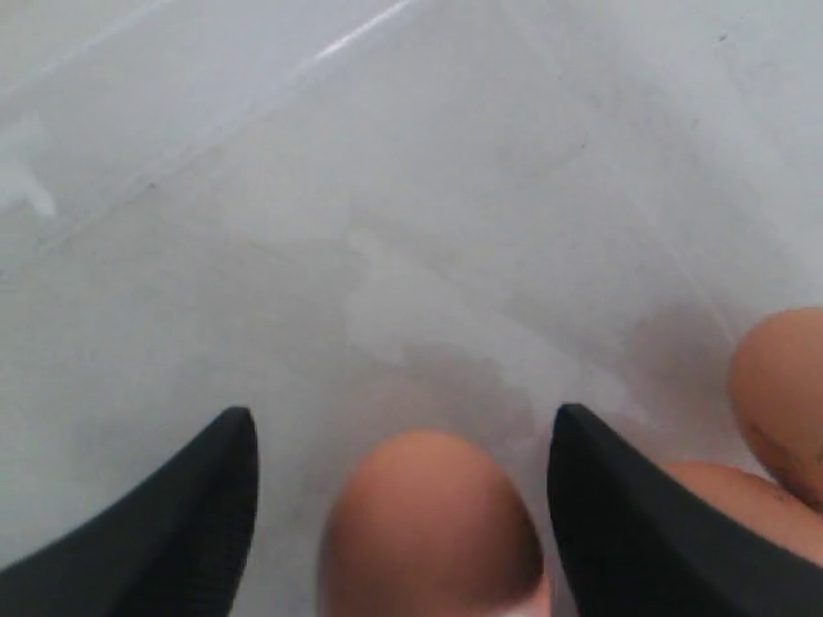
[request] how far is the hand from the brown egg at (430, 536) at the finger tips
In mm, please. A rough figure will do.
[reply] ~21 mm
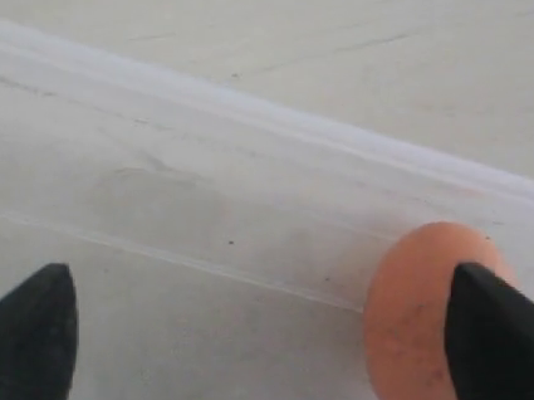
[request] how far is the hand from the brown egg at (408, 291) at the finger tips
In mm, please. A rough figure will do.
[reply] ~57 mm
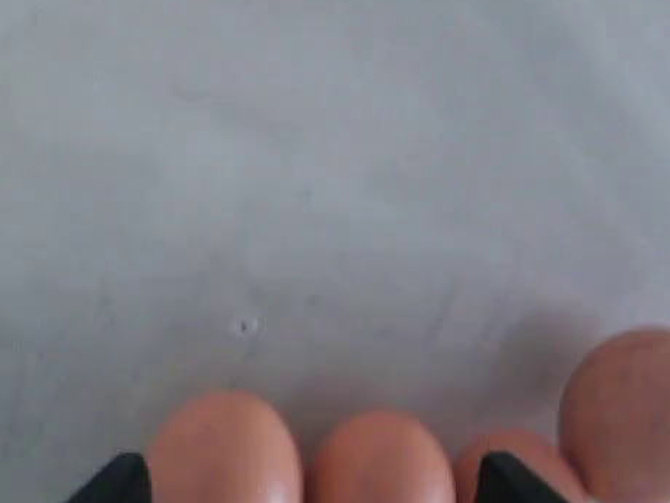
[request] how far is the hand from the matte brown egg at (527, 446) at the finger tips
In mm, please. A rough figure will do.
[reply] ~107 mm
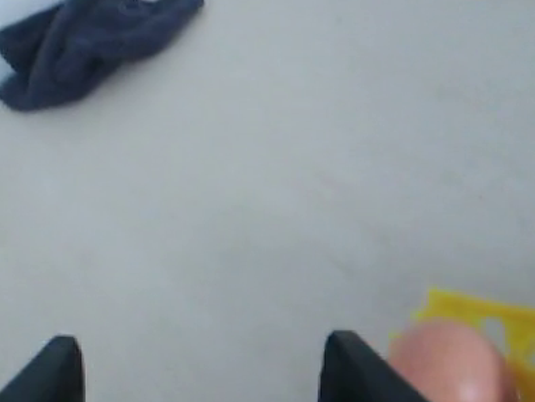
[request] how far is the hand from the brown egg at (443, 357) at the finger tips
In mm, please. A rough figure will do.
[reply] ~123 mm
